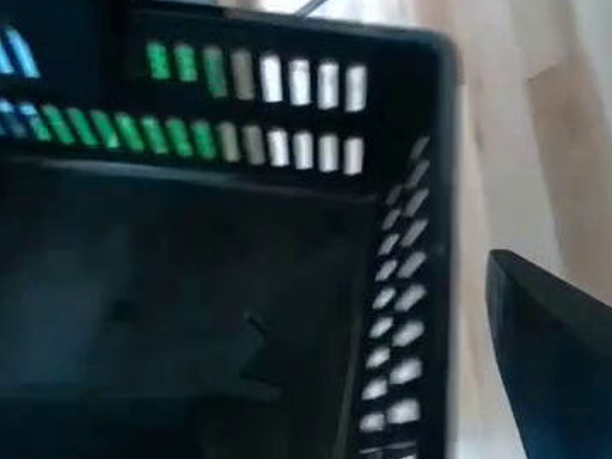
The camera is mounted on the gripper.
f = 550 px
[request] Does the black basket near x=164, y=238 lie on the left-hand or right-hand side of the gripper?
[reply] left
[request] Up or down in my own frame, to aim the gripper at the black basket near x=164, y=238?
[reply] down
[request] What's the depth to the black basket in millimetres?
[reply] 182
